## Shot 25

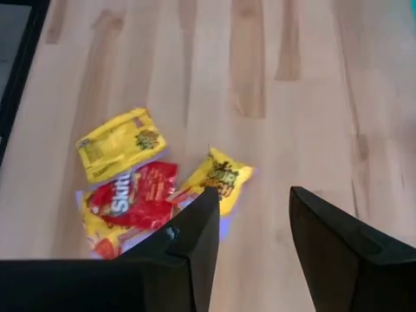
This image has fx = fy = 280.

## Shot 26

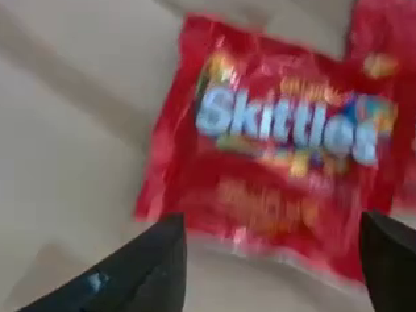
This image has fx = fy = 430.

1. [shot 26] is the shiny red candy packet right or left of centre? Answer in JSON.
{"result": "right"}
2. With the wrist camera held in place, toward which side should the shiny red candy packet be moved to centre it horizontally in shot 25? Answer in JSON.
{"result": "right"}
